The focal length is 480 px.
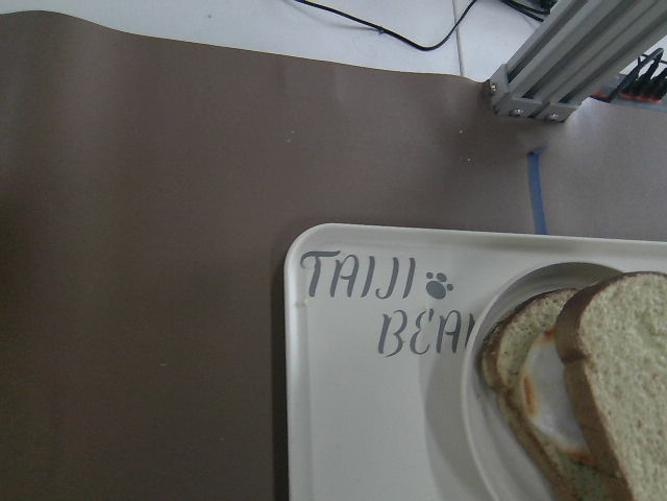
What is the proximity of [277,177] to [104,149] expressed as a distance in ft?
0.362

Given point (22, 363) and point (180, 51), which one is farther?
point (180, 51)

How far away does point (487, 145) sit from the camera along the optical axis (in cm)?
37.9

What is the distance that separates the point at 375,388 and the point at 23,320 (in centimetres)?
20.9

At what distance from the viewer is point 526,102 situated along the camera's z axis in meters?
0.376

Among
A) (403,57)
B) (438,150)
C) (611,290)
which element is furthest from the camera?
(403,57)

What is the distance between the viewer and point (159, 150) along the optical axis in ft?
1.036

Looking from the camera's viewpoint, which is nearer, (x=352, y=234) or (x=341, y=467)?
(x=341, y=467)

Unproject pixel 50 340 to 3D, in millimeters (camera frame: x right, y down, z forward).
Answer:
(-159, 49, 271)

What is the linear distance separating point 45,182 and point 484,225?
11.57 inches

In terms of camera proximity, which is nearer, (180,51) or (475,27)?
(180,51)

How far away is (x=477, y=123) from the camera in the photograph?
383 millimetres

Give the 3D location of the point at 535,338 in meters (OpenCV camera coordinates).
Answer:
(0.130, 0.055, 0.314)

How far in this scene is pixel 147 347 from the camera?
0.925ft

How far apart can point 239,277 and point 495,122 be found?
0.780ft

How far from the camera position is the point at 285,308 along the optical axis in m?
0.300

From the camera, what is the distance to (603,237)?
381 mm

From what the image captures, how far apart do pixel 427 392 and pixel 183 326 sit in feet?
0.521

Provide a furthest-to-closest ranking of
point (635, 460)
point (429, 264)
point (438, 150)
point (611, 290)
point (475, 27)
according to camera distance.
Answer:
point (475, 27) > point (438, 150) > point (429, 264) > point (611, 290) > point (635, 460)

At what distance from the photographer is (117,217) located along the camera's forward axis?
0.976 ft

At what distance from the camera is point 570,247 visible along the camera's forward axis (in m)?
0.366

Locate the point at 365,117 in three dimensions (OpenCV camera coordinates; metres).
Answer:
(0.023, -0.101, 0.360)

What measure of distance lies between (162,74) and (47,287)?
15.9 centimetres
